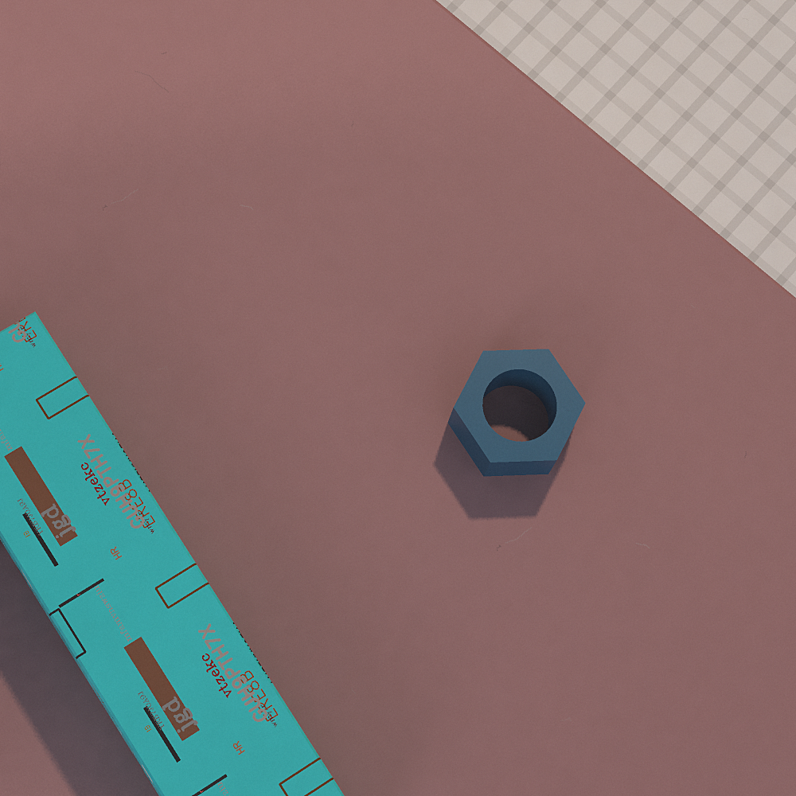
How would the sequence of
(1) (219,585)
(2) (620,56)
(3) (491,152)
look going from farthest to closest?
(2) (620,56)
(3) (491,152)
(1) (219,585)

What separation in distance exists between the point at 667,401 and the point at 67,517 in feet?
0.688

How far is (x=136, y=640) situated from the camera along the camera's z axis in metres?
0.676

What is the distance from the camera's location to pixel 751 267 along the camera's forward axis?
2.496 ft

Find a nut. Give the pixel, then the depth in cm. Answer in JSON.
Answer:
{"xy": [532, 378], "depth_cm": 72.9}

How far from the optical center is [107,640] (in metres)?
0.675

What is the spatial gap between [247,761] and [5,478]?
11.8 centimetres

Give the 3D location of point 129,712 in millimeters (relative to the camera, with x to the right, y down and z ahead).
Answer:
(-83, 97, 670)

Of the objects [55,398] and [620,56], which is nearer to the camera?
[55,398]

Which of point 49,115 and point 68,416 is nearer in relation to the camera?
point 68,416

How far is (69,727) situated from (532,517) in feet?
0.552

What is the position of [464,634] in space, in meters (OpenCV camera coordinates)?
(0.022, 0.078, 0.719)

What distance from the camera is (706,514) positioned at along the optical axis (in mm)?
736

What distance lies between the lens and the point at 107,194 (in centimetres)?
75.0

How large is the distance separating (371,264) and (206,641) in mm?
151

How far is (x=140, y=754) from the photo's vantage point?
0.667 meters

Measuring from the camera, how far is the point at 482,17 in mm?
1818

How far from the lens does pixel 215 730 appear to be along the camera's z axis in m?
0.670
